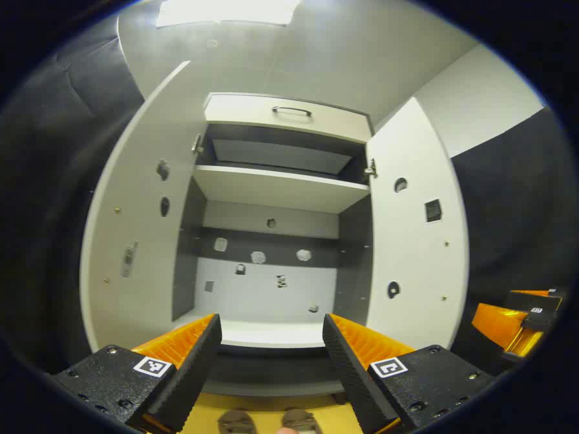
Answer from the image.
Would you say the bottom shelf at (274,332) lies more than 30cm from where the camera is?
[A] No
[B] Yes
B
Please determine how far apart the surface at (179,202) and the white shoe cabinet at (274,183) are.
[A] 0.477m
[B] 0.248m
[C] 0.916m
B
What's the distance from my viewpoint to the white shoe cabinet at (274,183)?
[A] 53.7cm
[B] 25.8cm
A
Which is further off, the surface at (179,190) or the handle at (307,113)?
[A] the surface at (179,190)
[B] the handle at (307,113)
B
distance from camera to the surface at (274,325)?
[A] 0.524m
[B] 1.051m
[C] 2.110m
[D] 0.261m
A
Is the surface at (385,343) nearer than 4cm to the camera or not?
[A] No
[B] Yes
A
